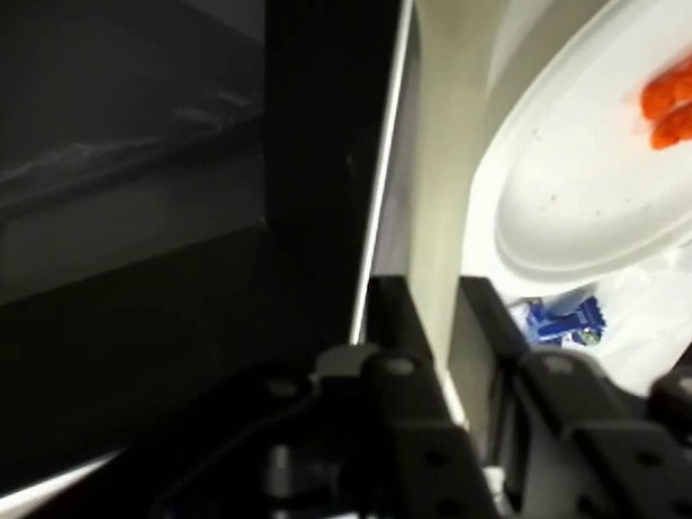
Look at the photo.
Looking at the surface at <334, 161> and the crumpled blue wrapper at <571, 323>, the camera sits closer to the surface at <334, 161>.
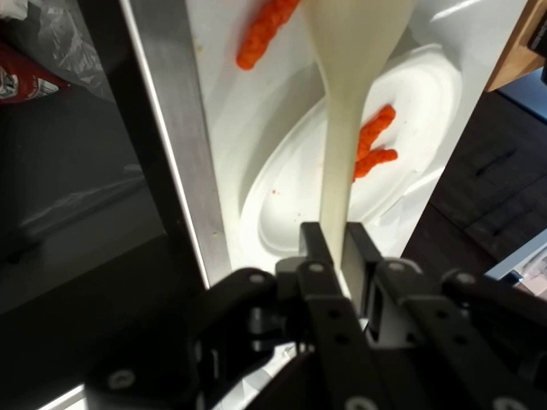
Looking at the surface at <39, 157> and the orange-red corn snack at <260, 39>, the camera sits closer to the orange-red corn snack at <260, 39>.
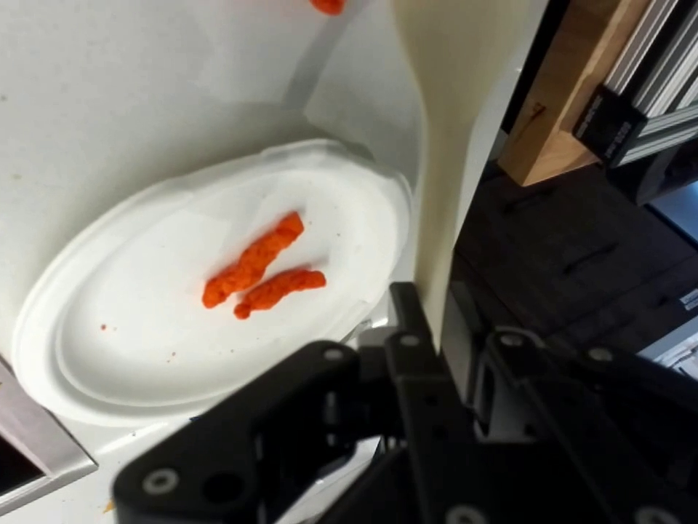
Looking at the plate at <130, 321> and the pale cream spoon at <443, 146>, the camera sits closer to the pale cream spoon.
